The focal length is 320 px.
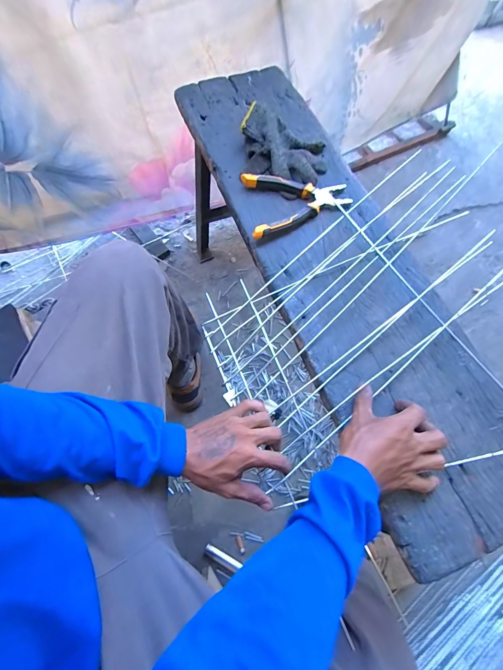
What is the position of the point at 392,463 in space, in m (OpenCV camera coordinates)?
(0.155, 0.141, 0.354)

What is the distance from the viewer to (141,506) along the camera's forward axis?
378mm

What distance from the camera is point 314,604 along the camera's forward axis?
25.8 cm

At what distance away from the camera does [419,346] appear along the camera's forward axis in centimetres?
45.6

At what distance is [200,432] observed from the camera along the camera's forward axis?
416mm

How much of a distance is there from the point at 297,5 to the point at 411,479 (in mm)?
1076

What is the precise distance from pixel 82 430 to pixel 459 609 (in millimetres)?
884

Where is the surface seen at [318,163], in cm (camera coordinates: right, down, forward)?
(12.7, -32.3, 60.6)

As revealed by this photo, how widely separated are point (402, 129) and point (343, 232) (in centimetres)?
100.2

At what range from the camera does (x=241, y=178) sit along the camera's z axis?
0.57 metres

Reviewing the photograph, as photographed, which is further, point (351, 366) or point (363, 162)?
point (363, 162)

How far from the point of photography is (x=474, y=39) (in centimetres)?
143.1

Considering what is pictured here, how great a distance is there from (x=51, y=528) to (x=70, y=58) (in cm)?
85.3

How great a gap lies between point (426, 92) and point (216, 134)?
3.020ft

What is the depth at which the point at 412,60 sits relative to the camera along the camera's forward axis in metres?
1.00

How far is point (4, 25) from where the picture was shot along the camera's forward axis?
544 millimetres

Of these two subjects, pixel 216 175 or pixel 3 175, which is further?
pixel 3 175

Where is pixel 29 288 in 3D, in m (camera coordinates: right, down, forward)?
(-0.640, -0.135, 0.930)

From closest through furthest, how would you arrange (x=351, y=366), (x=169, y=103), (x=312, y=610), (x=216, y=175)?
(x=312, y=610) → (x=351, y=366) → (x=216, y=175) → (x=169, y=103)

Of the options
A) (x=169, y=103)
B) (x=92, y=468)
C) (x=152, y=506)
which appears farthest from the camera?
(x=169, y=103)

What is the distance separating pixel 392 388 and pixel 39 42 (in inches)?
34.54

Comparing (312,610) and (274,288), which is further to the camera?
(274,288)

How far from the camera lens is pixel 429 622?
0.69 m
